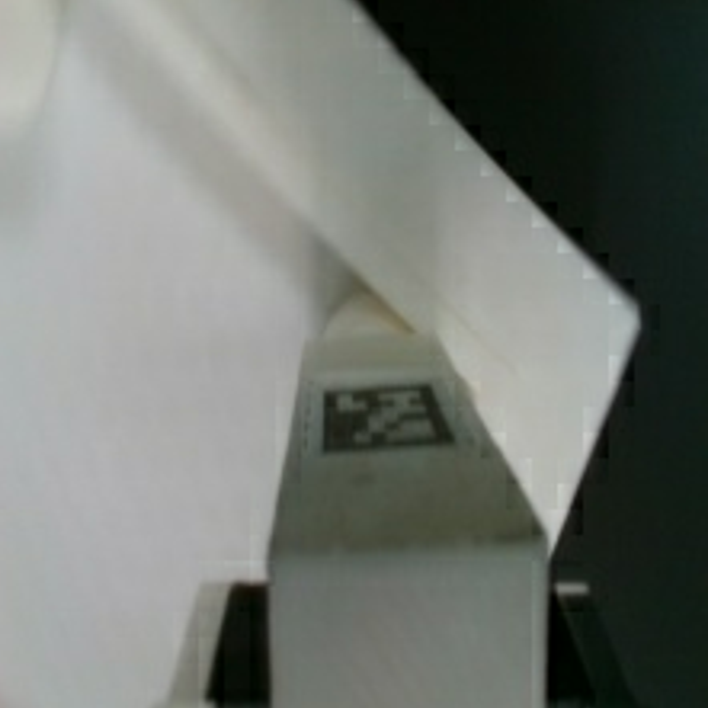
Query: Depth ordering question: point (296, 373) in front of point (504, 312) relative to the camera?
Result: No
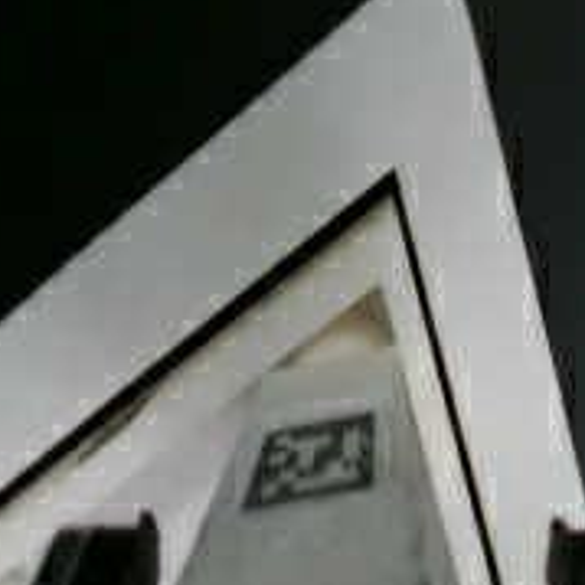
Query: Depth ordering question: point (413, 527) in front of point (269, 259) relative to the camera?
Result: Yes
